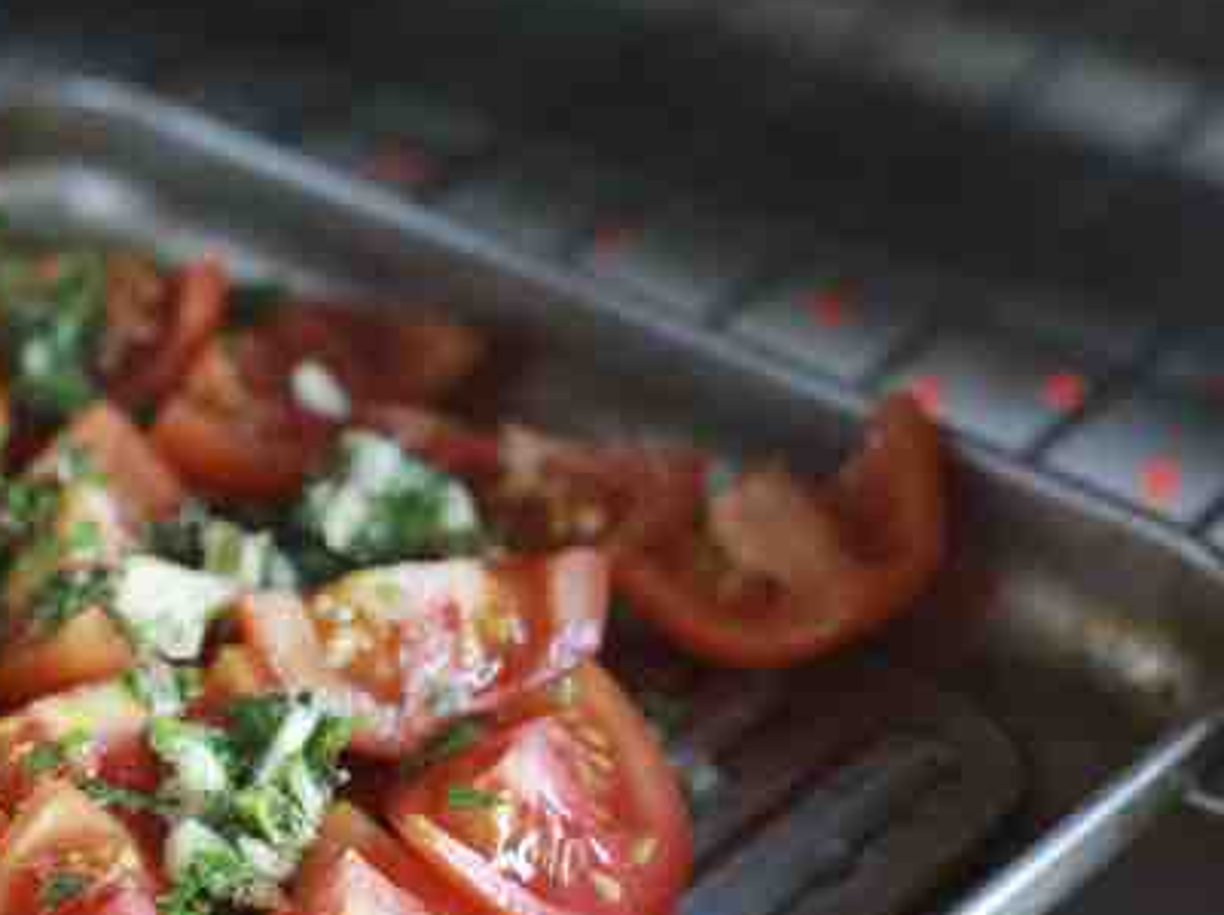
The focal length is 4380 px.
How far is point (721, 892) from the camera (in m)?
0.685
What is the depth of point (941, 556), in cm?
73.0
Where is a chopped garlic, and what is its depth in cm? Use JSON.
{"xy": [169, 605], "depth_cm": 69.7}
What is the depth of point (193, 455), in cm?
74.8
